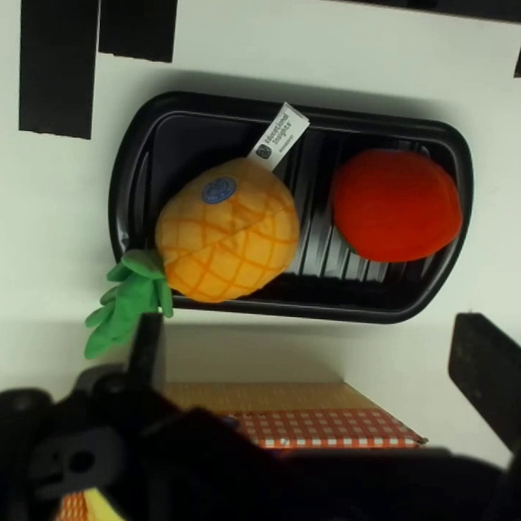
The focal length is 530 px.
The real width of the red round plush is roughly 79 mm.
